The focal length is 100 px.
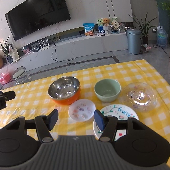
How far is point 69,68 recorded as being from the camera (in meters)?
1.41

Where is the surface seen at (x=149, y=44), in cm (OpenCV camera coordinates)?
(140.0, -85.3, 162.5)

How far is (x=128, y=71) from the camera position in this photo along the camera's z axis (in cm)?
46.0

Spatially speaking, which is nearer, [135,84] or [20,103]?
[135,84]

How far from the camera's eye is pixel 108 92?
1.208ft

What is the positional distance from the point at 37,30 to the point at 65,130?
177.2cm

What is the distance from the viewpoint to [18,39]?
1.51m

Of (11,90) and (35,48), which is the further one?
(35,48)

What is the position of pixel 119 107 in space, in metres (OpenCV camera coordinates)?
(0.117, 0.074, 0.308)

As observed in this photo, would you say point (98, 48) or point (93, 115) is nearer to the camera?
point (93, 115)

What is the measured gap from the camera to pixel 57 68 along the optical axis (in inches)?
58.68

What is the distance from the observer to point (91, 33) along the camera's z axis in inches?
60.51

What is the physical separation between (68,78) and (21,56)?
1.87 metres

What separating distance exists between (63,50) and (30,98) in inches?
50.45

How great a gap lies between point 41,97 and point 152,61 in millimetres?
1483

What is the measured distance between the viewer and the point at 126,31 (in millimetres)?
1293

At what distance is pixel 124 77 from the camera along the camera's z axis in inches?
17.05

